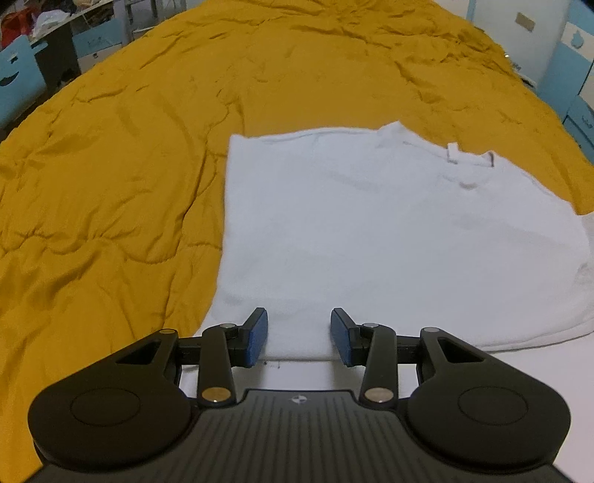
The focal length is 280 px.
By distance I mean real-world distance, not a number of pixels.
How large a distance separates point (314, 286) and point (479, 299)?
0.464ft

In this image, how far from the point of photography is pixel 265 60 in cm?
44.3

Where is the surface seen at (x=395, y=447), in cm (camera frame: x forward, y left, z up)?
(4.3, -2.0, -4.1)

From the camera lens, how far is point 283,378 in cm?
14.8

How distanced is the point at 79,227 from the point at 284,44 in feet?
1.97

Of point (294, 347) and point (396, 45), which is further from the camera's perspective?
point (396, 45)

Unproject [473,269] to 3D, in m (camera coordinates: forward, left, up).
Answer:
(0.208, -0.155, -0.019)

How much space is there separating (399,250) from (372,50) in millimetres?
611

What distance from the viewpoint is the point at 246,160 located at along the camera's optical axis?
0.25m

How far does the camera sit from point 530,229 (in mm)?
245

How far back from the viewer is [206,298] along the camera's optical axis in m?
0.18

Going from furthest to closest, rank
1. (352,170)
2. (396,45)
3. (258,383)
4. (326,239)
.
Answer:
1. (396,45)
2. (352,170)
3. (326,239)
4. (258,383)

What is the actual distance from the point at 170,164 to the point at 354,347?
0.844 feet

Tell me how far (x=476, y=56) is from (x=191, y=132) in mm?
1217

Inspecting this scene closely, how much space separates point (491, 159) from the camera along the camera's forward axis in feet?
1.02

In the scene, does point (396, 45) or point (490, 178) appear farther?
point (396, 45)

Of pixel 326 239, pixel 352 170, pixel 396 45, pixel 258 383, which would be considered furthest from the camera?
pixel 396 45

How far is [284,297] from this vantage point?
182mm

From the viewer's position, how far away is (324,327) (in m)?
0.17

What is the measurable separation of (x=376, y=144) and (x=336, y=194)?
10.3 centimetres

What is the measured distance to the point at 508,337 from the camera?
16.9cm

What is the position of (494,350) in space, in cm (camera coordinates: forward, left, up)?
(16.6, -15.5, -8.1)

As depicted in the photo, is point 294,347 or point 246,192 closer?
point 294,347
